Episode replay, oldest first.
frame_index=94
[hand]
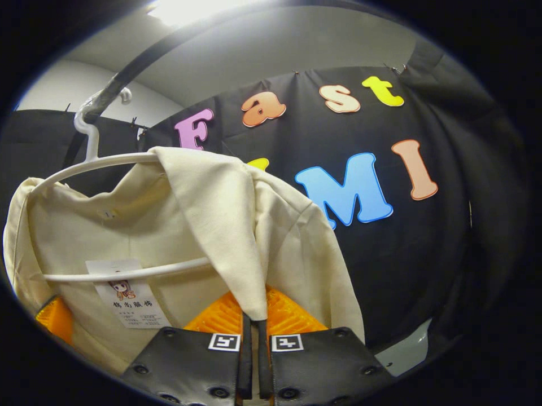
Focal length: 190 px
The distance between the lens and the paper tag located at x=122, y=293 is 0.093 m.
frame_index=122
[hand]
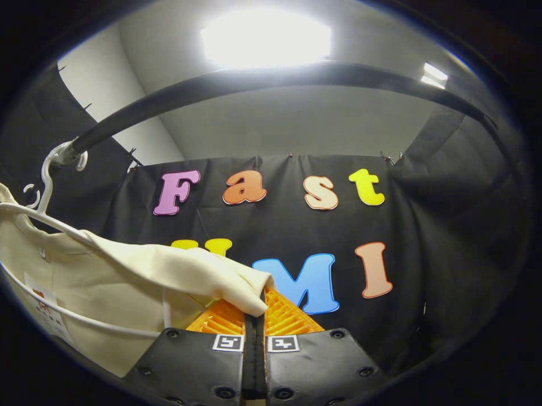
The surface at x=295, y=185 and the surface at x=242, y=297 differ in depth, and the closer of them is the surface at x=242, y=297.
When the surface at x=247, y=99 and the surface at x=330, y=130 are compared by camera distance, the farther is the surface at x=330, y=130.
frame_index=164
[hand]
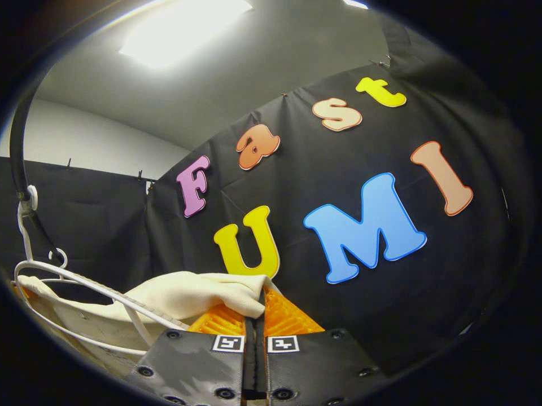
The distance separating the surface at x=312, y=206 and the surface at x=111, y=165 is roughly 1.973 m.
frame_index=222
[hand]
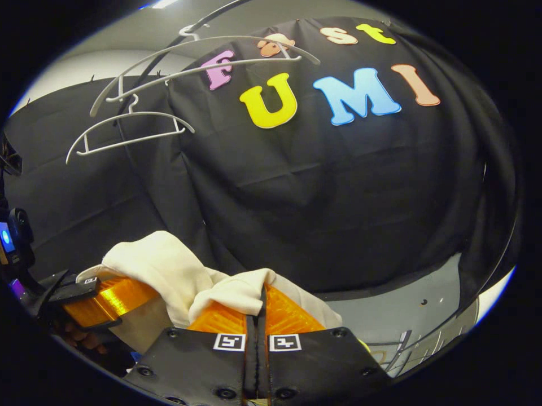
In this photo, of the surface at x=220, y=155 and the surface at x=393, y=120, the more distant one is the surface at x=220, y=155.
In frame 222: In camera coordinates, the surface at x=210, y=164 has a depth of 1.000 m.
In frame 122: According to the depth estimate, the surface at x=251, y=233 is 0.741 m from the camera.
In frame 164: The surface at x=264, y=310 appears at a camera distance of 0.093 m.
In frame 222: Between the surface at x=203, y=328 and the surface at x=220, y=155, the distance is 1.001 m.
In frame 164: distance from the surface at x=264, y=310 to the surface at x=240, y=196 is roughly 0.659 m
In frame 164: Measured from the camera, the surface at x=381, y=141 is 0.520 m away.
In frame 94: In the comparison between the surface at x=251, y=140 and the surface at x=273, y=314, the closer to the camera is the surface at x=273, y=314.
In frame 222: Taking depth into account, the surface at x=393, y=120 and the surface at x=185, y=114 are 1.196 m apart.
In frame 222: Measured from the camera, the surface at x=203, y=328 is 0.072 m away.
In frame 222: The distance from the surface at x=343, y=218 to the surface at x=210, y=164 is 0.805 m.
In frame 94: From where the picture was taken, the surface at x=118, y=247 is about 0.110 m away.
